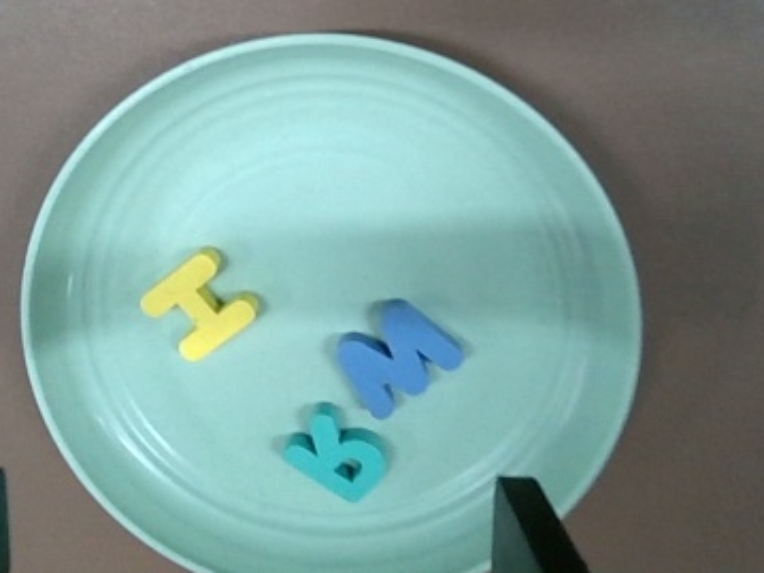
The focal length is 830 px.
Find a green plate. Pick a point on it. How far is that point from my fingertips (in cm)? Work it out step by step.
Where the fingertips would meet: at (252, 517), depth ~ 16.4 cm
Green plate: at (356, 173), depth ~ 27.1 cm
Forward = object depth - fingertip depth = 27.1 - 16.4 = 10.7 cm
Right of the fingertips ~ 2.7 cm
Down from the fingertips ~ -7.3 cm
Straight-line distance = sqrt(forward**2 + right**2 + down**2) = sqrt(10.7**2 + 2.7**2 + (-7.3)**2) = 13.2 cm
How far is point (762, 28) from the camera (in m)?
0.253
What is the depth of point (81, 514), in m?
0.322
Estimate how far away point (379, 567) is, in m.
0.295
